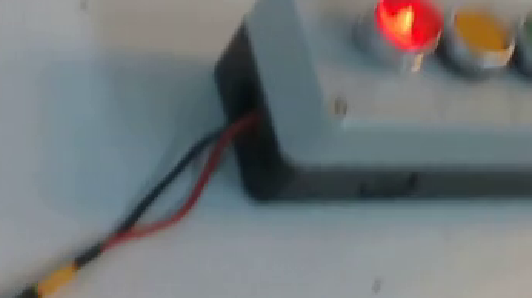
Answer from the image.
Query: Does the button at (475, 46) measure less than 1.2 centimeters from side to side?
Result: no
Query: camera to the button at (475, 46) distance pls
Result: 32.4 centimeters
